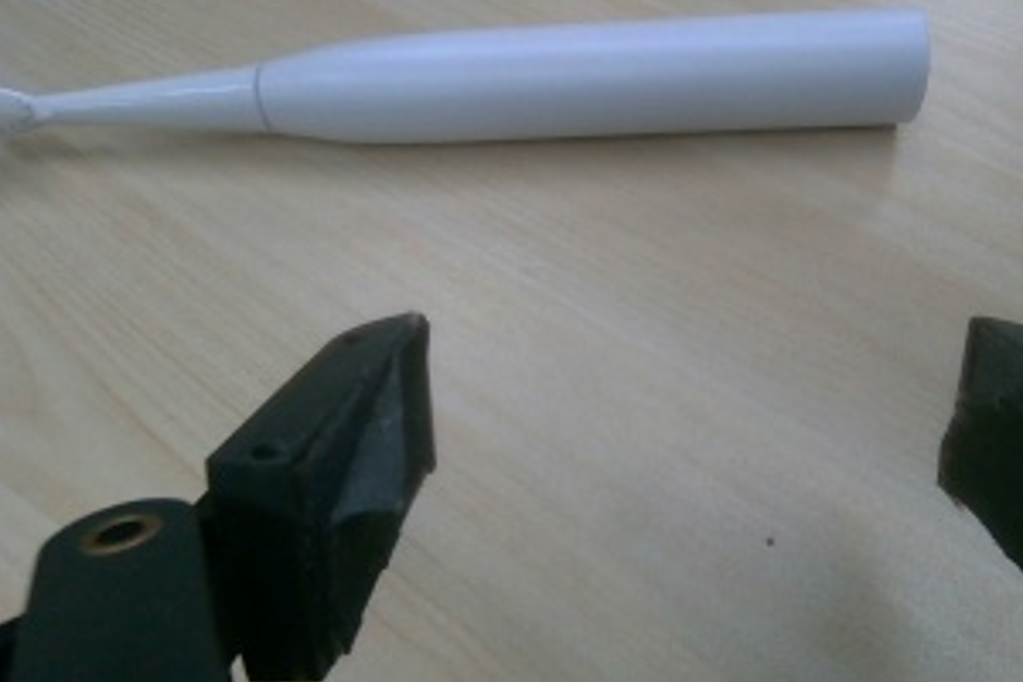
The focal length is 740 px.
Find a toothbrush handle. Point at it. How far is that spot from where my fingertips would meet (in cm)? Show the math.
Where the fingertips would meet: pixel (681, 349), depth ≈ 11.2 cm
Toothbrush handle: pixel (816, 69), depth ≈ 16.3 cm
Forward = object depth − fingertip depth = 16.3 − 11.2 = 5.1 cm
Right of the fingertips ≈ 3.4 cm
Down from the fingertips ≈ -5.9 cm
Straight-line distance = √(forward² + right² + down²) = √(5.1² + 3.4² + (-5.9)²) = 8.5 cm
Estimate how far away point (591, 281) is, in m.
0.160
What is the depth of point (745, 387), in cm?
14.6
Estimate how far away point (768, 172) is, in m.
0.173
